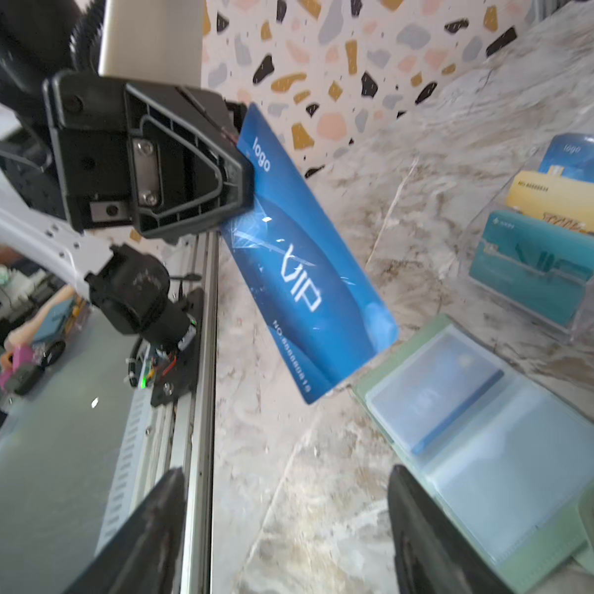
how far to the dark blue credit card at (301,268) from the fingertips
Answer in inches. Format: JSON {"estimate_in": 2.3}
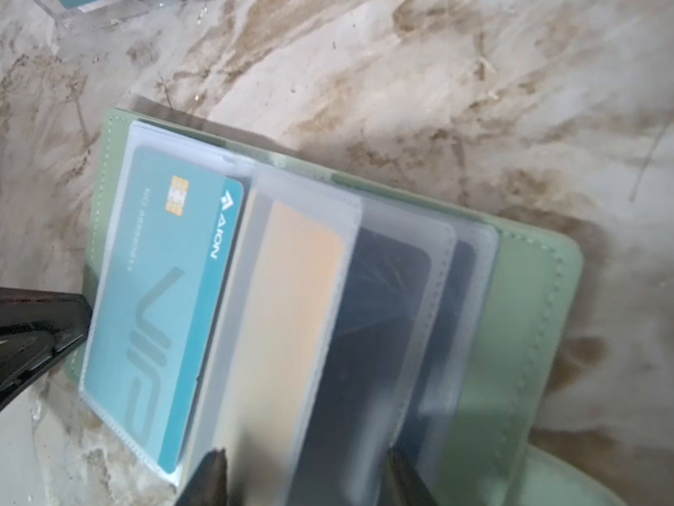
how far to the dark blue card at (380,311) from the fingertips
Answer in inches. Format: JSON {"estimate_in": 1.5}
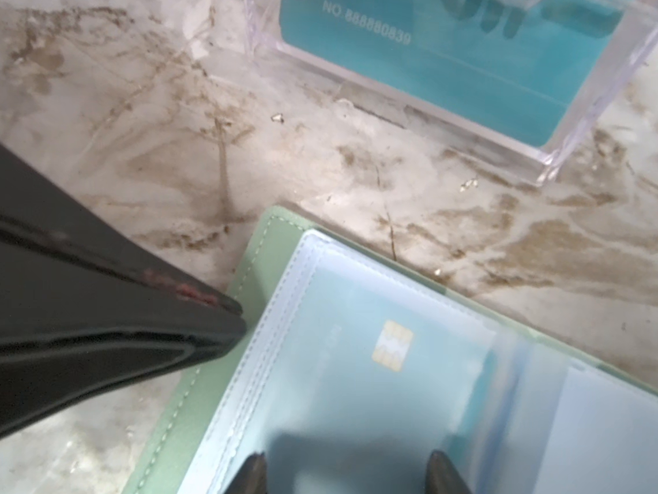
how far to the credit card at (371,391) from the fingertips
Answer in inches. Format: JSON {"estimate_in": 0.8}
